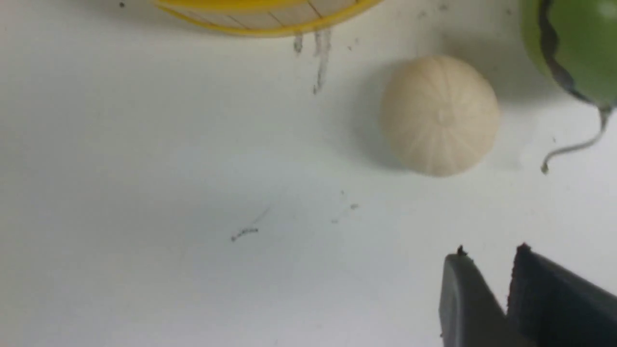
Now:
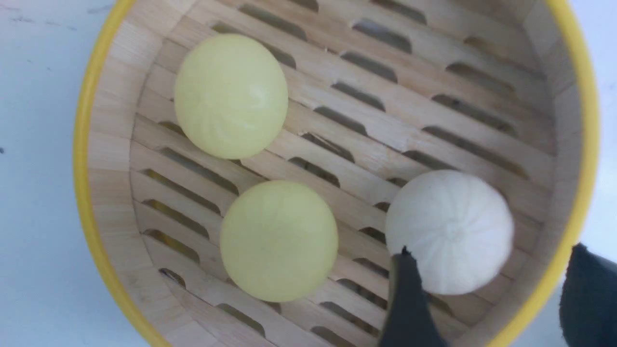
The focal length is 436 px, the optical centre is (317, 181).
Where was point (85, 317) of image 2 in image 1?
out of view
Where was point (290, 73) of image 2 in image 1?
out of view
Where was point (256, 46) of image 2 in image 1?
out of view
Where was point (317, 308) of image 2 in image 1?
out of view
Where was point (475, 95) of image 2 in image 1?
out of view
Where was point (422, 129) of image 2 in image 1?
out of view
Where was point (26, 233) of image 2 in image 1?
out of view
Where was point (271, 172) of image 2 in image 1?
out of view
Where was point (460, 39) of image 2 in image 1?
out of view
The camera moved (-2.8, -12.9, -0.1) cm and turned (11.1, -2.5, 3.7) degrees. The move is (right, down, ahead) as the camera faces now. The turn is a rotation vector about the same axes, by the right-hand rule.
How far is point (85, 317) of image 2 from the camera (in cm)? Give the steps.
Match in image 1: out of view, so can't triangulate
Depth by eye ~ 28.3 cm
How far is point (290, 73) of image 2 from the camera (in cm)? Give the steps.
Match in image 1: out of view, so can't triangulate
Depth by eye ~ 21.8 cm
